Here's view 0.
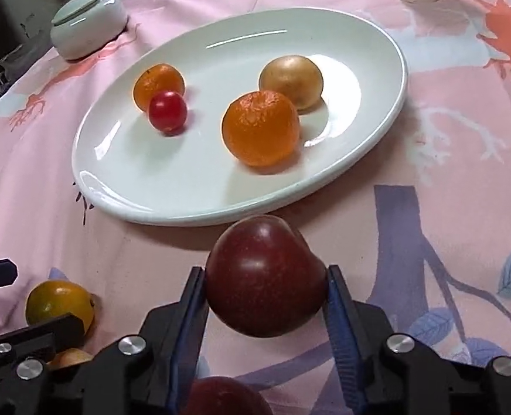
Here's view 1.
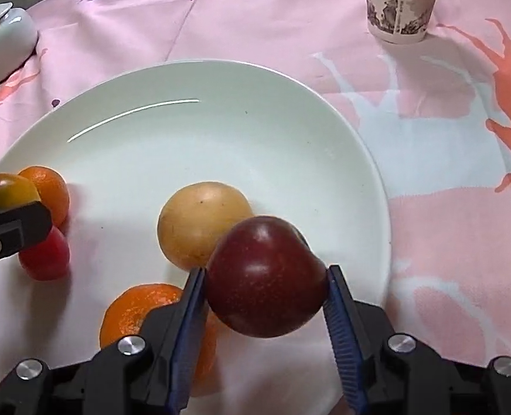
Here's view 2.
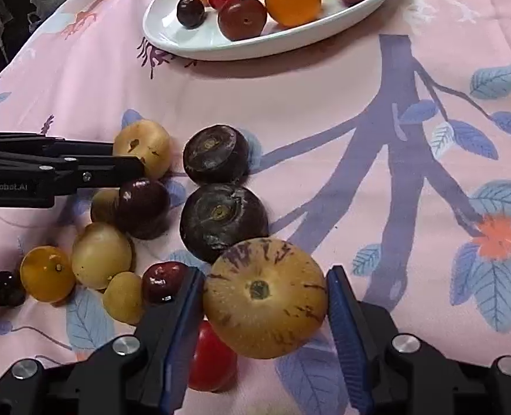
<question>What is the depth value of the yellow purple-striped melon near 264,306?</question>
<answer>Looking through the camera, the yellow purple-striped melon near 264,306 is about 105 millimetres away.</answer>
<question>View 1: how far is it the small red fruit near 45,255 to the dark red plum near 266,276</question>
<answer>Measured in 3D, the distance from the small red fruit near 45,255 to the dark red plum near 266,276 is 129 millimetres.</answer>
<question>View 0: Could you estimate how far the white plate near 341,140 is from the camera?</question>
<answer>Measured from the camera, the white plate near 341,140 is 216 millimetres away.</answer>
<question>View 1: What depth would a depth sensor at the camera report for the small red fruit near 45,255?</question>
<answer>The z-distance from the camera to the small red fruit near 45,255 is 165 millimetres.</answer>
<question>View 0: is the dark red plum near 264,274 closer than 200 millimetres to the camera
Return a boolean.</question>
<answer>true</answer>
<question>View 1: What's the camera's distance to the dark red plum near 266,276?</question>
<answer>The dark red plum near 266,276 has a depth from the camera of 102 millimetres.</answer>
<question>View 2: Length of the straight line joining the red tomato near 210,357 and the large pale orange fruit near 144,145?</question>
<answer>Between the red tomato near 210,357 and the large pale orange fruit near 144,145, the distance is 140 millimetres.</answer>
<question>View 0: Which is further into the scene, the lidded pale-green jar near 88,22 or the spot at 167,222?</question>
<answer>Comparing the spot at 167,222 and the lidded pale-green jar near 88,22, the more distant object is the lidded pale-green jar near 88,22.</answer>
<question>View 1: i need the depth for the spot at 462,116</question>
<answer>The spot at 462,116 has a depth from the camera of 194 millimetres.</answer>
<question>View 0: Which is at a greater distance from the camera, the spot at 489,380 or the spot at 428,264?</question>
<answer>Looking at the spot at 489,380 and the spot at 428,264, the one further back is the spot at 428,264.</answer>
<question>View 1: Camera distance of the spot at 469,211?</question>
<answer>In camera coordinates, the spot at 469,211 has a depth of 161 millimetres.</answer>
